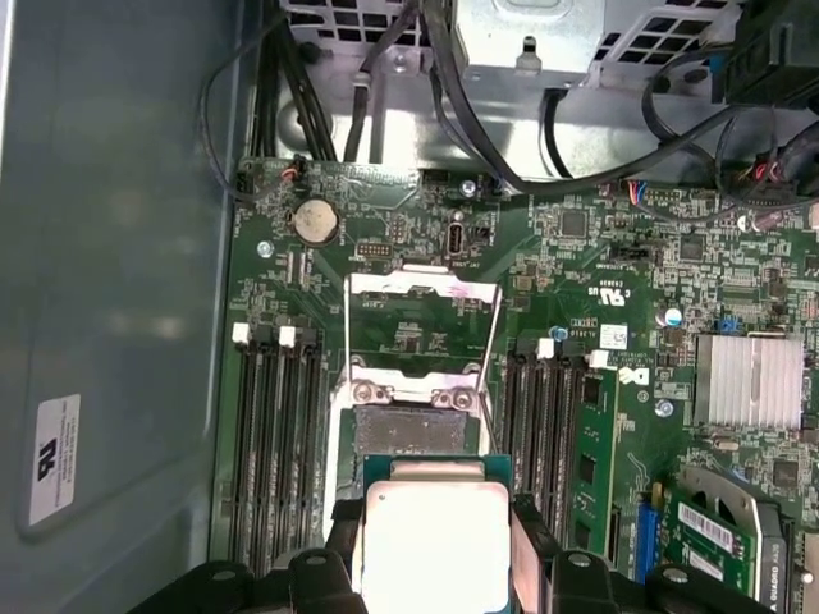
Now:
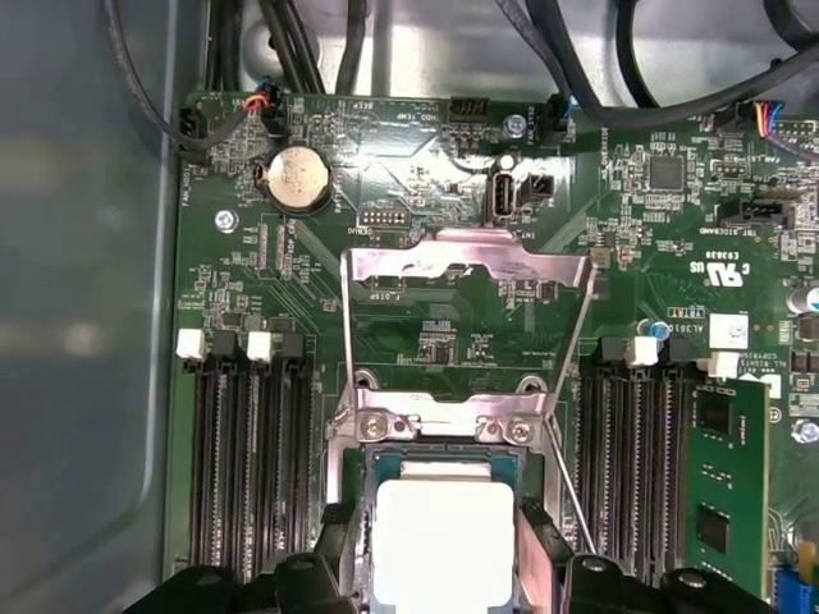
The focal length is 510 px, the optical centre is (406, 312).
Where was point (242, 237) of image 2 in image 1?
[275, 260]
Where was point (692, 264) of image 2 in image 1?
[590, 289]
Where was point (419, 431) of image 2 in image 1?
[392, 398]
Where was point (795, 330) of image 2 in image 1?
[660, 338]
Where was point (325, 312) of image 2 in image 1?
[331, 314]
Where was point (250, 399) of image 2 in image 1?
[278, 372]
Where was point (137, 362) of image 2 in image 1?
[204, 344]
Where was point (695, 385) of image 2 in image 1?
[583, 373]
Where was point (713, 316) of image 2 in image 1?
[603, 326]
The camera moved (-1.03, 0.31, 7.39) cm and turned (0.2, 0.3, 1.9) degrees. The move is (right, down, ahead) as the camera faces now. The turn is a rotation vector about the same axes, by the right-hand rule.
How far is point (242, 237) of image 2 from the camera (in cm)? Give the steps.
Match in image 1: (275, 260)
Lens distortion: small
Corrected for the turn = (275, 260) rotated by (-0.2, -0.3, -1.9) degrees = (271, 266)
Disparity in x = 271 - 242 = 29 px
Pixels from centre = 271 - 406 = -135 px
Depth = (focal length * move right - pixels from centre * move ahead) / disparity = (510 * (-1.03) - (-135) * 7.39) / 29 = (-525.3 - (-997.65)) / 29 = 472.35 / 29 = 16.3 cm
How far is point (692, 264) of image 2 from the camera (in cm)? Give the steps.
Match in image 1: (590, 289)
Lens distortion: small
Corrected for the turn = (590, 289) rotated by (-0.2, -0.3, -1.9) degrees = (586, 285)
Disparity in x = 586 - 692 = -106 px
Pixels from centre = 586 - 406 = 180 px
Depth = (focal length * move right - pixels from centre * move ahead) / disparity = (510 * (-1.03) - 180 * 7.39) / (-106) = (-525.3 - 1330.2) / (-106) = -1855.5 / (-106) = 17.5 cm
